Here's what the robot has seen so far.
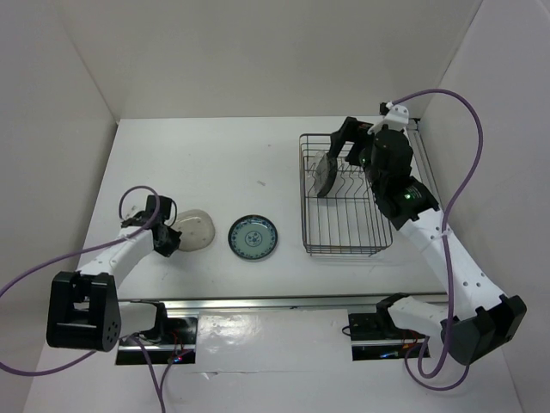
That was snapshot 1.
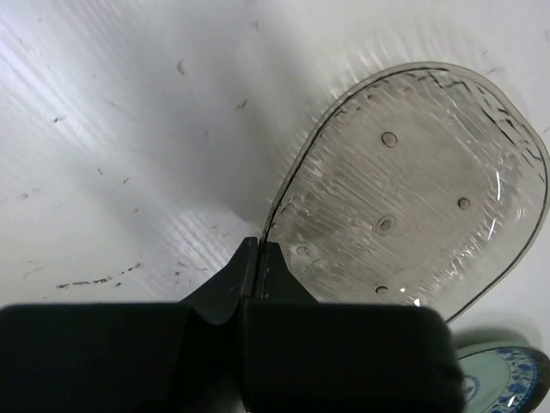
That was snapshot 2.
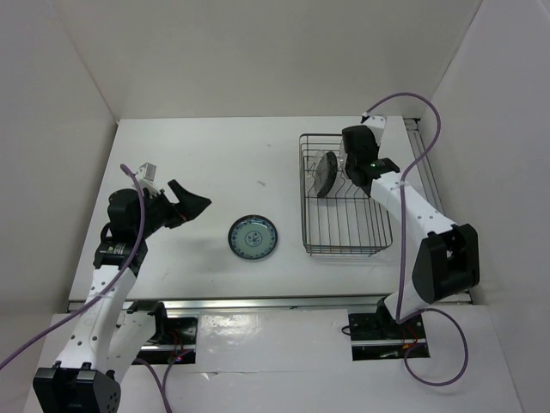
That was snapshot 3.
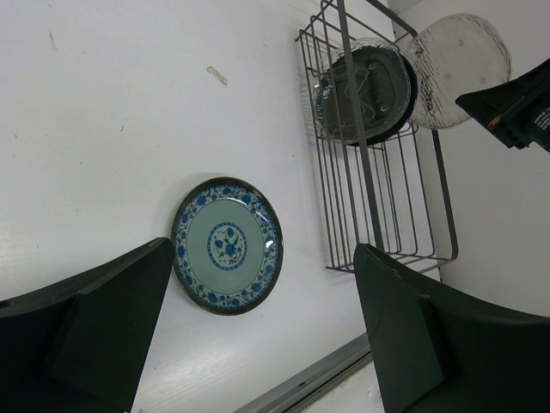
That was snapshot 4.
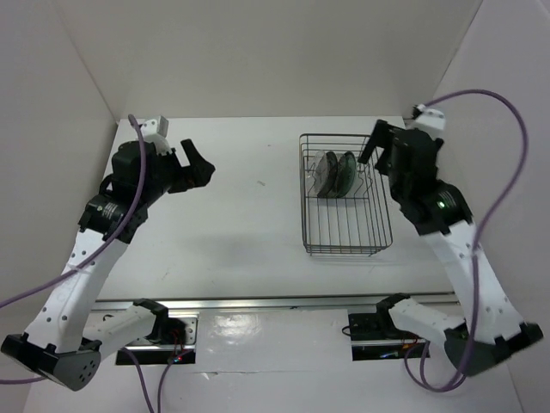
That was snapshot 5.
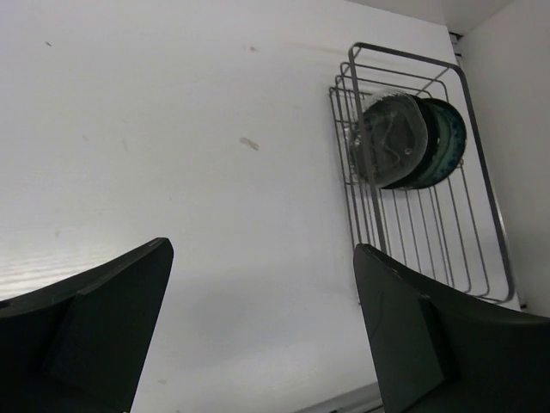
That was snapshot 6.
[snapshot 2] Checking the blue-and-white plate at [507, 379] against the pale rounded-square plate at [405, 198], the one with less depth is the pale rounded-square plate.
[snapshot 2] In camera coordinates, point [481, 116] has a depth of 0.154 metres.
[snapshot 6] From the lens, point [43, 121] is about 0.401 metres away.
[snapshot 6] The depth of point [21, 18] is 0.415 metres.
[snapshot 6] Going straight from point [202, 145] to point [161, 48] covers 0.153 metres.
